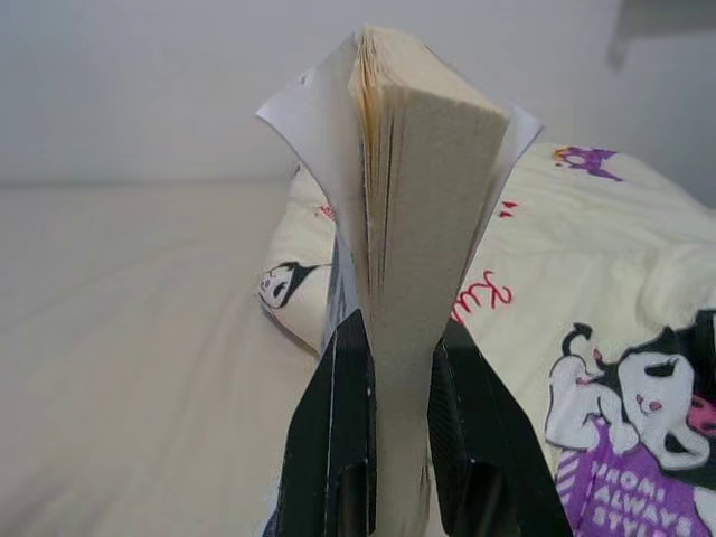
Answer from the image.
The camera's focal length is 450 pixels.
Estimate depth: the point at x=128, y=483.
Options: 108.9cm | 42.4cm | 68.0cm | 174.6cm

42.4cm

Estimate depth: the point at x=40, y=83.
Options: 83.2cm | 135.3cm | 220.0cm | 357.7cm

83.2cm

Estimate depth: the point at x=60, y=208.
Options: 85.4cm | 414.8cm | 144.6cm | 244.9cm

85.4cm

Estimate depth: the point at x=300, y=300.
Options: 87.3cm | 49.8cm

49.8cm

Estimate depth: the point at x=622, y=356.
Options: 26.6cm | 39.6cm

39.6cm

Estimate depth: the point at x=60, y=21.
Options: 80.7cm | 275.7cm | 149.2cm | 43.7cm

80.7cm

